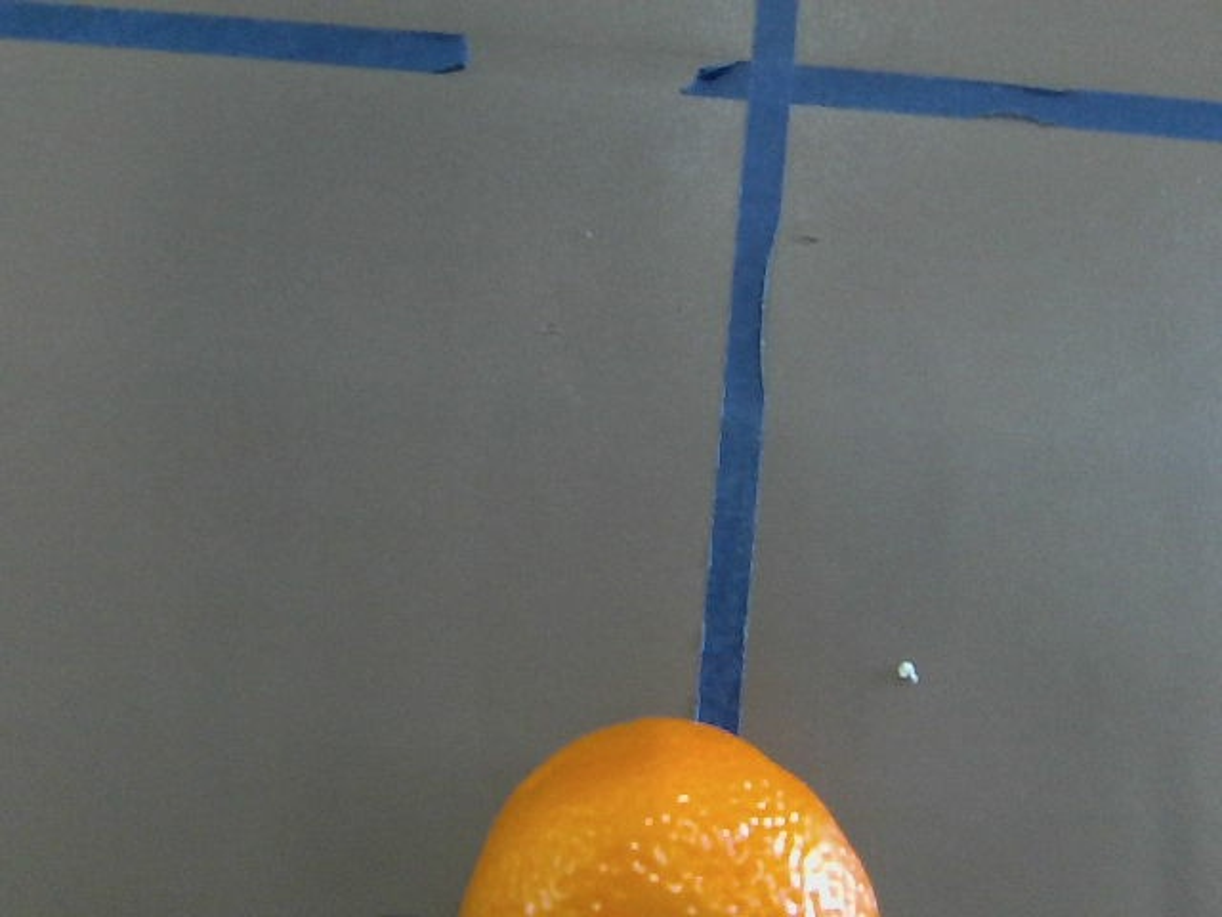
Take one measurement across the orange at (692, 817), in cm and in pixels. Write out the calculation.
Actual size ≈ 6.1 cm
Endpoints: (497, 817), (833, 817)
Size in pixels = 833 - 497 = 336 px
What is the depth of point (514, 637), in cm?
19.6
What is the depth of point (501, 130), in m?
0.21
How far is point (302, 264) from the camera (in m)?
0.20
